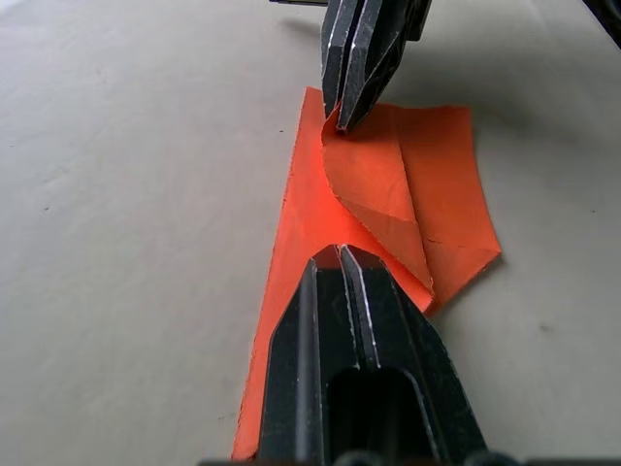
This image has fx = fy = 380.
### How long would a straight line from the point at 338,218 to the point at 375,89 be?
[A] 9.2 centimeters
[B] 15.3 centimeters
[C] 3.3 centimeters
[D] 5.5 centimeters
[D]

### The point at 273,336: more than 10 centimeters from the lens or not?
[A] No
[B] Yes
[A]

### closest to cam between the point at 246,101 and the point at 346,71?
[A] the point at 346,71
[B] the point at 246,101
[A]

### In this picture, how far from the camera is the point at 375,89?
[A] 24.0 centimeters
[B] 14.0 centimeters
[B]

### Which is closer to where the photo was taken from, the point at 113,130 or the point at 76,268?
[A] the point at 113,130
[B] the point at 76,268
[B]

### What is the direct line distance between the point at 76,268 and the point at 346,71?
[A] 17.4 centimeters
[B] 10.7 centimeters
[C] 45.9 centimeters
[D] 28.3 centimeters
[B]

